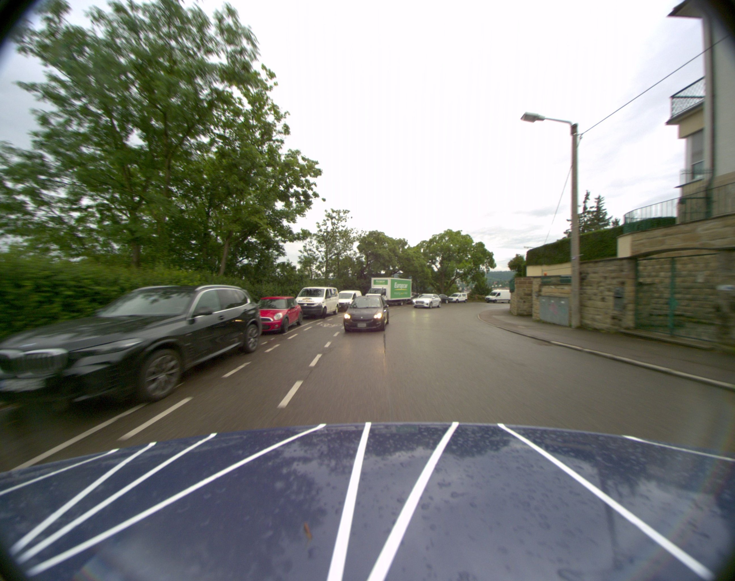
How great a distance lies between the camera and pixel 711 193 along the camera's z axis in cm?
954

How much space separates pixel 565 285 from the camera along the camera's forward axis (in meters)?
11.3

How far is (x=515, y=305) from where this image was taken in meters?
19.6

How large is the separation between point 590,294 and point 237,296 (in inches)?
480

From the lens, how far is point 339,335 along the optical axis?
10321 mm

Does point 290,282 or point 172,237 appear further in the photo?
point 290,282

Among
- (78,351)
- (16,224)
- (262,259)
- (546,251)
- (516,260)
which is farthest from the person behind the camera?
(516,260)

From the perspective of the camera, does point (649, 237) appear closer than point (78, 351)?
No

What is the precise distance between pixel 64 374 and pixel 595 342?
11789mm

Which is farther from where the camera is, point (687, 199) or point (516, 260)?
point (516, 260)

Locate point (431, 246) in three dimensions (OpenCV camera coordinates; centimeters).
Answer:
(1088, -810, 4506)

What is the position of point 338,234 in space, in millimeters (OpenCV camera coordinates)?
(-3535, -6805, 29880)

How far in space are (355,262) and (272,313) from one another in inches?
1001

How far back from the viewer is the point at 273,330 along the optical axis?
9520 millimetres

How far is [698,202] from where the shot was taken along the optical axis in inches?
372

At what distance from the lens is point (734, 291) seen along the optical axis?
575 cm

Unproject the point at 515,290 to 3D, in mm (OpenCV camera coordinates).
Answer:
(10855, -219, 19145)

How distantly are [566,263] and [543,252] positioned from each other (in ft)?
9.61

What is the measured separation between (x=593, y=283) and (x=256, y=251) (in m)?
17.2

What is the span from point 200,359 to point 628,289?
1194cm

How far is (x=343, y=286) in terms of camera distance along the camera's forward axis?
109 ft

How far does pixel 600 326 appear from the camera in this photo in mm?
9264

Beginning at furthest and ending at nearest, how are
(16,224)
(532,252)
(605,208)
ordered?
(605,208) → (532,252) → (16,224)
